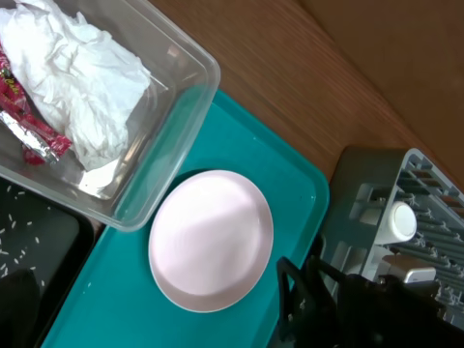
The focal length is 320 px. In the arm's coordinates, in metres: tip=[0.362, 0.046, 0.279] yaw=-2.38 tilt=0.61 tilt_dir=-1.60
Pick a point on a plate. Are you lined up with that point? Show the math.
Plate: at (213, 228)
Where the gripper would land if lowered straight down: (81, 201)
Error right in the image ≈ 0.178 m
Error up in the image ≈ -0.052 m
Image right, in the arm's axes = (cos(yaw), sin(yaw)) = (cos(-2.38), sin(-2.38)) = (-0.724, -0.690)
Image up, in the arm's axes = (-sin(yaw), cos(yaw)) = (0.690, -0.724)
Move = error right · image right + error up · image up = 0.178 · (-0.724, -0.690) + (-0.052) · (0.690, -0.724) = (-0.165, -0.085) m
Target = tip + move = (0.362, 0.046) + (-0.165, -0.085) = (0.197, -0.039) m
Length of the move = √((-0.165)² + (-0.085)²) = 0.186 m
Lined up (within 0.02 m)? 0.186 ≥ 0.02, so no
